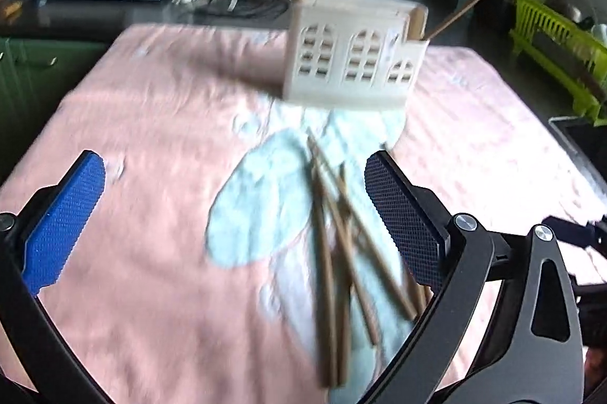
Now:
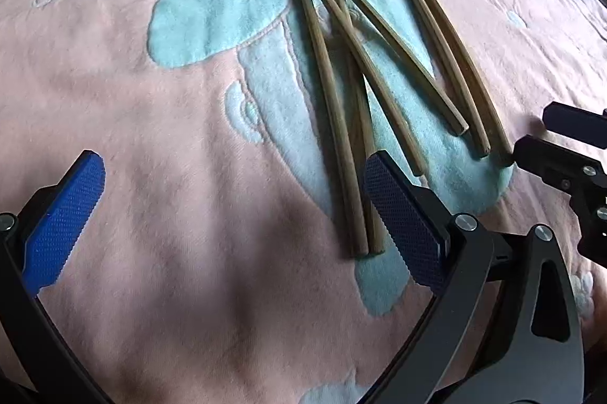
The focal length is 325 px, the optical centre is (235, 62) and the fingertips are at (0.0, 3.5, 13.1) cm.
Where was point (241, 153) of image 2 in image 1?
[267, 328]
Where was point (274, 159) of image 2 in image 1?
[287, 333]
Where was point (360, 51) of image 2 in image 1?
[352, 264]
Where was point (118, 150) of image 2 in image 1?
[189, 319]
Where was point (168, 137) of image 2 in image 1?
[222, 314]
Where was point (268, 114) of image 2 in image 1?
[286, 306]
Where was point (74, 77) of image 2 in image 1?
[151, 261]
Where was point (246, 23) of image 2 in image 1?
[277, 237]
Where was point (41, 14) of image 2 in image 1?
[111, 189]
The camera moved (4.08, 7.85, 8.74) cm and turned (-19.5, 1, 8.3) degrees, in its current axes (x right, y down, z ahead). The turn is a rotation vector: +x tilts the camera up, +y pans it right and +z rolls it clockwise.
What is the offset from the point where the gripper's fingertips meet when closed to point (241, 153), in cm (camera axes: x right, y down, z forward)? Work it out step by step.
Match in image 1: (267, 328)
Lens distortion: too large to triangulate
Depth by eye: about 14.2 cm
Right of the camera = (x - centre x) * depth / focal length = (241 - 235) * 14.2 / 325 = 0.3 cm
Down from the camera = (y - centre y) * depth / focal length = (153 - 62) * 14.2 / 325 = 4.0 cm
From the fingertips = (right, down, depth) - fingertips = (0.3, 4.0, 14.2) - (0.0, 3.5, 13.1) = (0.3, 0.5, 1.1) cm
Would closing now pinch that exact spot? maybe
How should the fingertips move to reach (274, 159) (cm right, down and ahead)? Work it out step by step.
Match in image 1: (287, 333)
Lens distortion: too large to triangulate
Depth by eye: about 14.1 cm
Right of the camera: about 1.8 cm
Down from the camera: about 4.4 cm
From the fingertips = (right, down, depth) - fingertips = (1.8, 4.4, 14.1) - (0.0, 3.5, 13.1) = (1.8, 0.9, 1.0) cm
Would closing now pinch that exact spot? maybe
